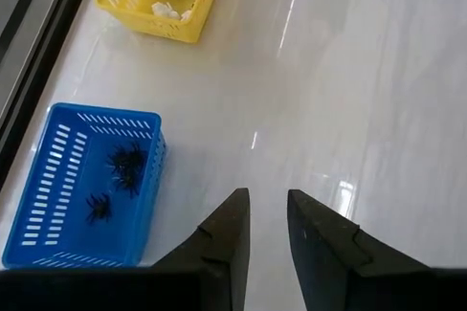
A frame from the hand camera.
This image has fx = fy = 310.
required lateral move for the blue basket at pixel (84, 188) - Left.
axial distance tip to the blue basket at pixel (84, 188) - 19.6cm.
